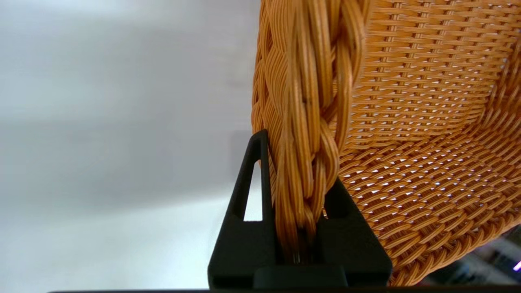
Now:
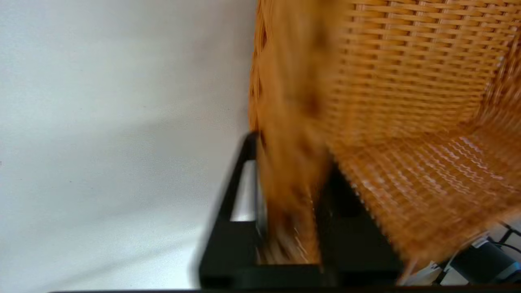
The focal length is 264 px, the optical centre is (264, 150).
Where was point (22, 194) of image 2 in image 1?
[211, 125]
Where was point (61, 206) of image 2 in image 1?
[223, 139]
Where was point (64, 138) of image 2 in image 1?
[244, 94]
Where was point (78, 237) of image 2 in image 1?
[220, 165]
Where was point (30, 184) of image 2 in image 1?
[217, 119]
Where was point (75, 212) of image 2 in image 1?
[226, 146]
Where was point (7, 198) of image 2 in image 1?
[204, 126]
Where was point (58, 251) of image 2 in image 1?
[205, 174]
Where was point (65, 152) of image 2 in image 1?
[240, 103]
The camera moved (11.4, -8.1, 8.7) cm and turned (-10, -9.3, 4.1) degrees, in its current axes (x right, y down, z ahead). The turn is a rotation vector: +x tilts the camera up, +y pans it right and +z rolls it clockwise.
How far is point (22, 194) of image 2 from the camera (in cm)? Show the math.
Match in image 1: (211, 125)
Lens distortion: small
With the camera's turn undone = (211, 125) rotated by (10, 9.3, -4.1) degrees = (250, 81)
Disparity in x = 250 - 22 = 228 px
Pixels from centre = 250 - 264 = -14 px
Depth = (focal length * move right - pixels from centre * move ahead) / disparity = (264 * 11.4 - (-14) * 8.7) / 228 = (3009.6 - (-121.8)) / 228 = 3131.4 / 228 = 13.7 cm
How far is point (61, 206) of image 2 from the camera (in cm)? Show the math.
Match in image 1: (223, 139)
Lens distortion: small
With the camera's turn undone = (223, 139) rotated by (10, 9.3, -4.1) degrees = (263, 94)
Disparity in x = 263 - 61 = 202 px
Pixels from centre = 263 - 264 = -1 px
Depth = (focal length * move right - pixels from centre * move ahead) / disparity = (264 * 11.4 - (-1) * 8.7) / 202 = (3009.6 - (-8.7)) / 202 = 3018.3 / 202 = 14.9 cm
